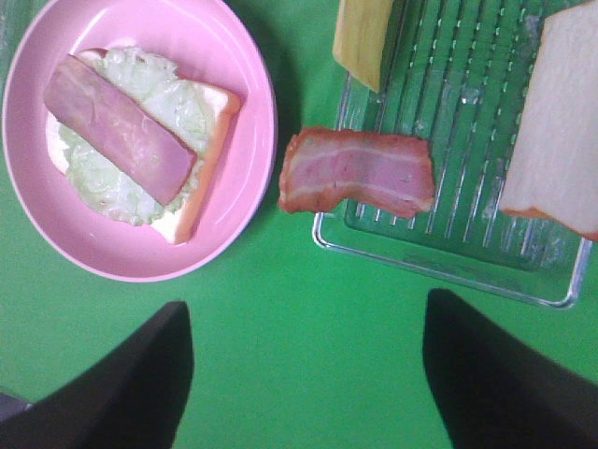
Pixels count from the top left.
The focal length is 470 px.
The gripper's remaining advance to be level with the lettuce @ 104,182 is eight inches.
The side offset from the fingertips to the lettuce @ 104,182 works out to five inches to the left.
